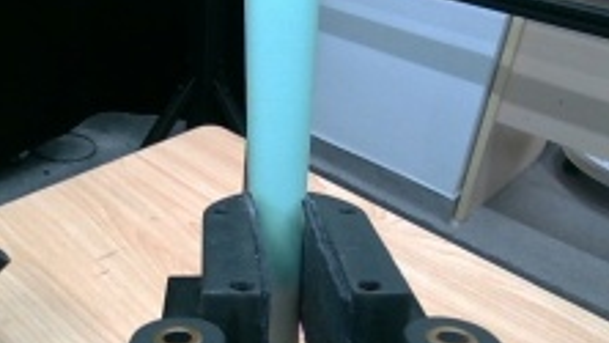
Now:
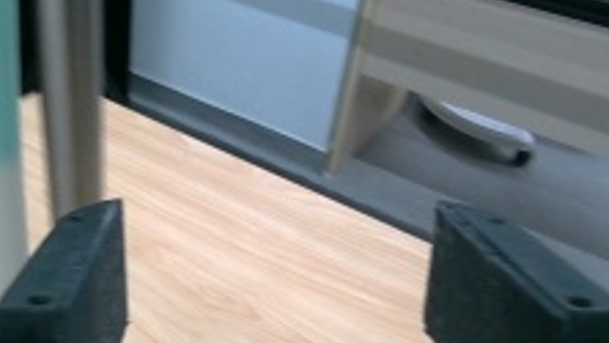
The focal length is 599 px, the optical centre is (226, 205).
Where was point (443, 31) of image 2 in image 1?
[589, 81]
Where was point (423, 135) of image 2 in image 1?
[563, 188]
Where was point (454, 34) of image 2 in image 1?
[602, 84]
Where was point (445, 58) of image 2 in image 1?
[591, 109]
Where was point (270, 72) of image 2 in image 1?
[400, 117]
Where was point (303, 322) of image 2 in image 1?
out of view
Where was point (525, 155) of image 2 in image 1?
out of view
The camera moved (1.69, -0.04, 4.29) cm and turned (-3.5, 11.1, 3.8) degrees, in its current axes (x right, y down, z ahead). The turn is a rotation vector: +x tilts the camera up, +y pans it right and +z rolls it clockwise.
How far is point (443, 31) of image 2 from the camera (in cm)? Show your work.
Match in image 1: (589, 81)
Lens distortion: small
Without the rotation = (589, 81) rotated by (3.5, -11.1, -3.8) degrees = (440, 37)
Parallax in y = 37 - 31 = 6 px, too small to triangulate
Depth by eye ≈ 142.1 cm
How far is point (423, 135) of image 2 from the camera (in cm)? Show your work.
Match in image 1: (563, 188)
Lens distortion: small
Without the rotation = (563, 188) rotated by (3.5, -11.1, -3.8) degrees = (422, 137)
Parallax in y = 137 - 135 = 2 px, too small to triangulate
Depth by eye ≈ 201.4 cm
